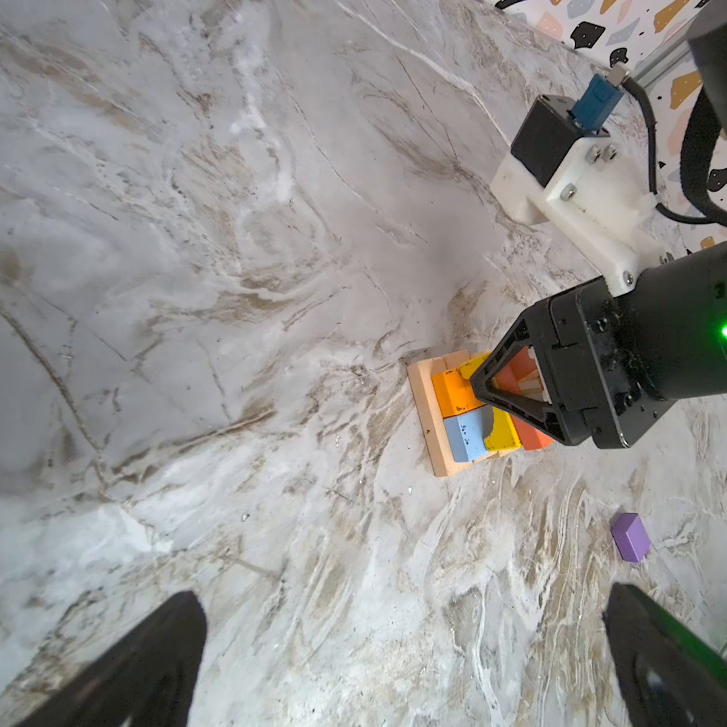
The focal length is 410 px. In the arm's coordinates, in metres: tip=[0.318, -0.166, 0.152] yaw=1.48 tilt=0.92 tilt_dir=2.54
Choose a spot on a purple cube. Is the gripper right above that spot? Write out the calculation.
Purple cube: at (629, 537)
Going straight down, the gripper lands at: (251, 566)
Error right in the image ≈ 0.321 m
Error up in the image ≈ 0.006 m
Image right, in the arm's axes = (cos(yaw), sin(yaw)) = (cos(1.48), sin(1.48)) = (0.091, 0.996)
Image up, in the arm's axes = (-sin(yaw), cos(yaw)) = (-0.996, 0.091)
Move = error right × image right + error up × image up = 0.321 × (0.091, 0.996) + 0.006 × (-0.996, 0.091) = (0.023, 0.320) m
New position = tip + move = (0.318, -0.166) + (0.023, 0.320) = (0.341, 0.154) m
Length of the move = √(0.023² + 0.320²) = 0.321 m
Lined up (within 0.02 m)? 0.321 ≥ 0.02, so no
